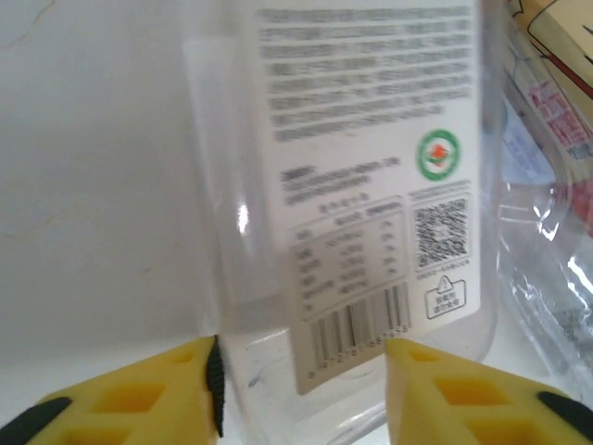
| tool-frame planar TCP move to the white label seen at column 525, row 166 (meters; positive means right and up) | 0.11, 0.02 |
| the white label seen at column 525, row 166 along-axis distance ahead of gripper (meters) | 0.10 |
